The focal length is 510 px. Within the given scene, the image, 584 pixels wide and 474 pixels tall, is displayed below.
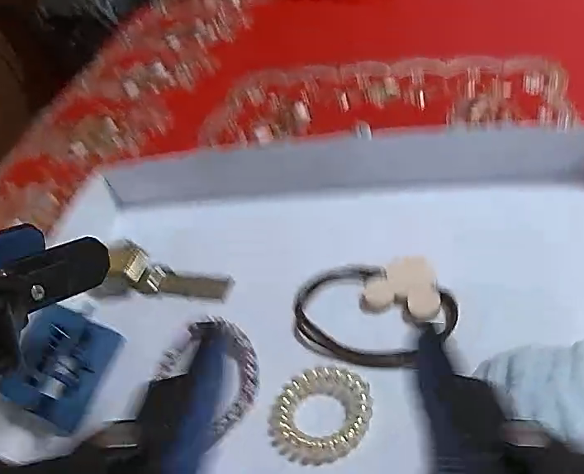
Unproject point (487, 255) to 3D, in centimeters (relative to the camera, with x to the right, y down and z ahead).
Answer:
(9.7, 1.0, 24.0)

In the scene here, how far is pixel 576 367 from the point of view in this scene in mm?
142

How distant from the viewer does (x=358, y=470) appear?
187mm

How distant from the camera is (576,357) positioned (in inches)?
5.71

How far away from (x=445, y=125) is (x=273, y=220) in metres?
0.132

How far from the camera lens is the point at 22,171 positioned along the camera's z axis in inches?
18.02

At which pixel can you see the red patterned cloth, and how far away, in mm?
(438, 18), 439 mm

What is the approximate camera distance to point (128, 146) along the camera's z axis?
423 millimetres

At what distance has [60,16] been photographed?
2.424 feet

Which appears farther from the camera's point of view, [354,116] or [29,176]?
[29,176]

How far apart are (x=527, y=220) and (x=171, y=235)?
0.696 ft

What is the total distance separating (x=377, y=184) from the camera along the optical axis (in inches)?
11.55

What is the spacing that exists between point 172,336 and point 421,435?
138 mm

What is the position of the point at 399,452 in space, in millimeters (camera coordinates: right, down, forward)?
(42, 86, 187)

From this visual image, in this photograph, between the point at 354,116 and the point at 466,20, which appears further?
the point at 466,20

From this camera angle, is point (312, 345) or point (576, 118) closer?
point (312, 345)

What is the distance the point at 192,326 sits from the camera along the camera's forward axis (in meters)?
0.258

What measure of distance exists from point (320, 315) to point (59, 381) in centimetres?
13.9
